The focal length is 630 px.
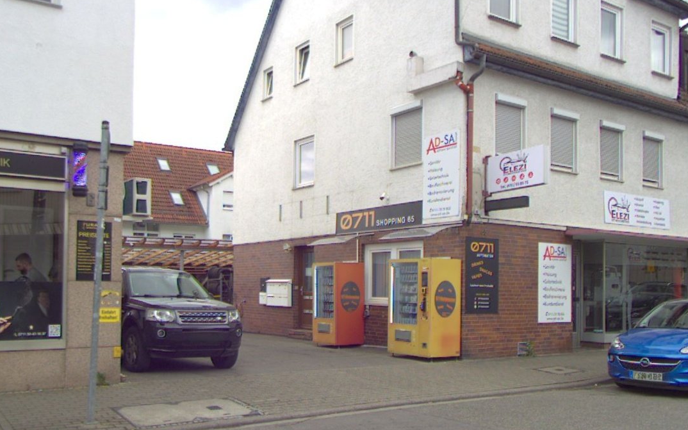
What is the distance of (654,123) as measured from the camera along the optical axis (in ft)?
59.5

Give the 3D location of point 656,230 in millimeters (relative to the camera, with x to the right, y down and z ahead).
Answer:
(8083, 436, 17815)

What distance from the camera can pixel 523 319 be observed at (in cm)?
1427

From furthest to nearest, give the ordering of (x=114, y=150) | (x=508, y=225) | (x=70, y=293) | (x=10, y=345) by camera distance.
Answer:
(x=508, y=225), (x=114, y=150), (x=70, y=293), (x=10, y=345)

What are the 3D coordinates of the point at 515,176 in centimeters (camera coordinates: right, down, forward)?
(324, -68, 1282)

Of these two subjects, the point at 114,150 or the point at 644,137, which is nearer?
the point at 114,150

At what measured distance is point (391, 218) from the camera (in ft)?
47.8

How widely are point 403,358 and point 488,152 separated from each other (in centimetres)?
464

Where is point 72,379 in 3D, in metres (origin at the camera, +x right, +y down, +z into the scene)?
(-3.70, 2.14, 8.09)

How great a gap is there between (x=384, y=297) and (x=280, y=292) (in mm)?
5206

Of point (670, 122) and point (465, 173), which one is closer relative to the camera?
point (465, 173)

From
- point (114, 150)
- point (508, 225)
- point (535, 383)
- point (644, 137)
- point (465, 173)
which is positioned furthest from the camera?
point (644, 137)

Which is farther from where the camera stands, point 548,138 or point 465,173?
point 548,138

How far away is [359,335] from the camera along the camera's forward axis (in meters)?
15.2

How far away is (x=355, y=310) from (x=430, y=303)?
118 inches

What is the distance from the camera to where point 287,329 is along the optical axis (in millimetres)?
17399

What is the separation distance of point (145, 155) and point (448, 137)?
109 ft

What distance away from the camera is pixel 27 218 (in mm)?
9790

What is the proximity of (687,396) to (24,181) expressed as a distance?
9752mm

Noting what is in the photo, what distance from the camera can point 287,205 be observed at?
18.0m

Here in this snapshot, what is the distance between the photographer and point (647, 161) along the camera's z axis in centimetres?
1791

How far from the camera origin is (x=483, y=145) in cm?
1380

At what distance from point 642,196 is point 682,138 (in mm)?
2718
